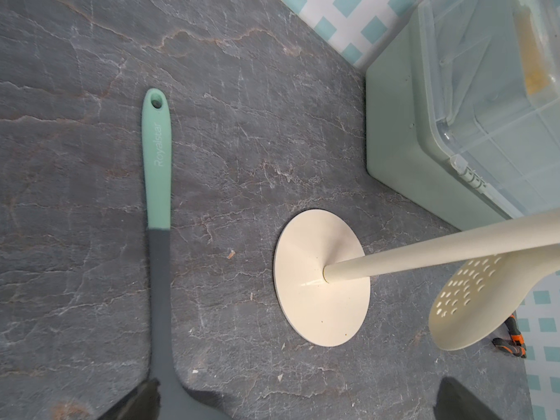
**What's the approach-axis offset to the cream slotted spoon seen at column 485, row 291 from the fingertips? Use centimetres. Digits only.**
9.2

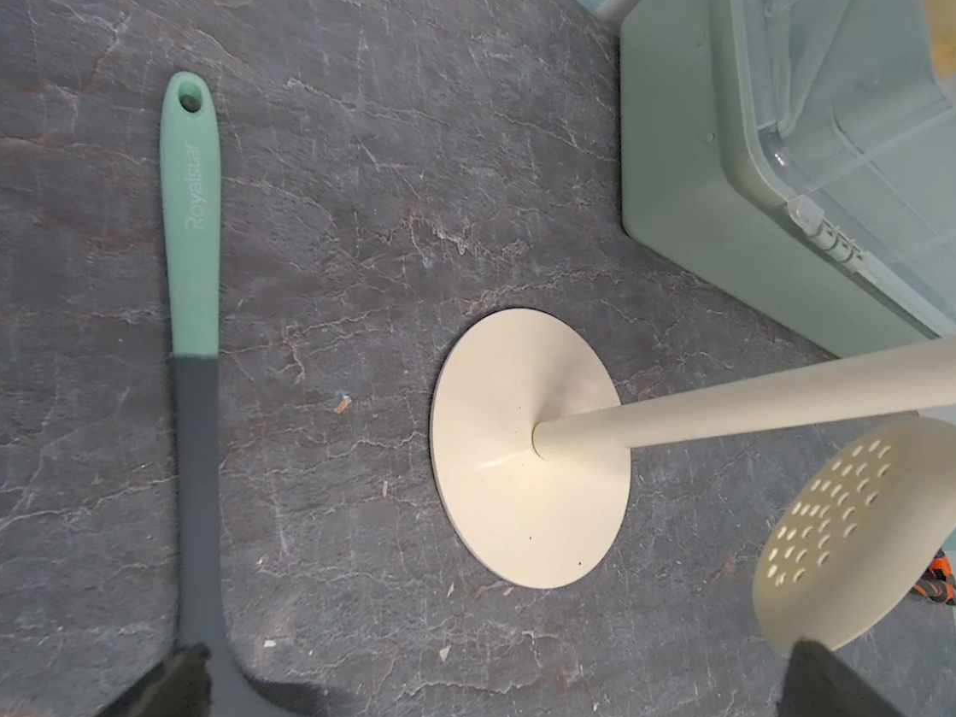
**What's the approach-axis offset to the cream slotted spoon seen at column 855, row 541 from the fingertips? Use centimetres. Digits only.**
7.8

